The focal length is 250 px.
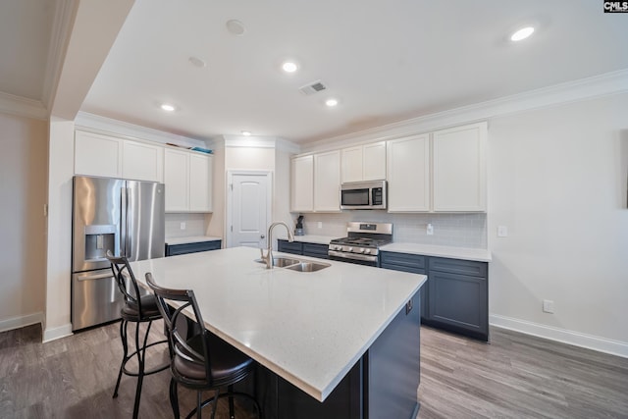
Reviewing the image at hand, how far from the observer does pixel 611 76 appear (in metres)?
2.27

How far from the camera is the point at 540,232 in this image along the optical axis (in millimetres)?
2652

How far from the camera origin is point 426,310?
2834mm

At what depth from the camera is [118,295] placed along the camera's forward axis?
9.76 ft

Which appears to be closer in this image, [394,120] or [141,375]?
[141,375]

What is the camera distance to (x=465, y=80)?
2.41m

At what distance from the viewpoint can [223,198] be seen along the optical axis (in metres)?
4.11

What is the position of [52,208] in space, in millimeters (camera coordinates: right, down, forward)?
(-2796, -10, 2621)

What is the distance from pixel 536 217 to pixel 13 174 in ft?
19.5

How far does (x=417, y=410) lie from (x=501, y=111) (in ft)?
10.2

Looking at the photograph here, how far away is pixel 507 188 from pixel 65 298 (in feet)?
16.8

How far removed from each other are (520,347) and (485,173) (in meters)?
1.81

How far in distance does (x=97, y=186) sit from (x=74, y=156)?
1.49ft

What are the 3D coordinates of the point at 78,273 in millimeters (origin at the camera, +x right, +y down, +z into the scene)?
(-2636, 715, 2750)

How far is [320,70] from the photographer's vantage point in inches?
88.2

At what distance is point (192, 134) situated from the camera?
13.5 feet

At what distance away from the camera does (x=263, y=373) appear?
4.52ft

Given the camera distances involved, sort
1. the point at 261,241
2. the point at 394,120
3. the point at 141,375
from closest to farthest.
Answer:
the point at 141,375 → the point at 394,120 → the point at 261,241

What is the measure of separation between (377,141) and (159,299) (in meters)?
3.25

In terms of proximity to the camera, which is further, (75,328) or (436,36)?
(75,328)

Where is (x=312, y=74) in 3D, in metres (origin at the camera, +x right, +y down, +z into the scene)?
(-0.01, -1.27, 2.30)

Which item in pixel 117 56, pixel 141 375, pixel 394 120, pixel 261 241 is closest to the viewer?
pixel 141 375

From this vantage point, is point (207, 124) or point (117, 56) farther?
point (207, 124)
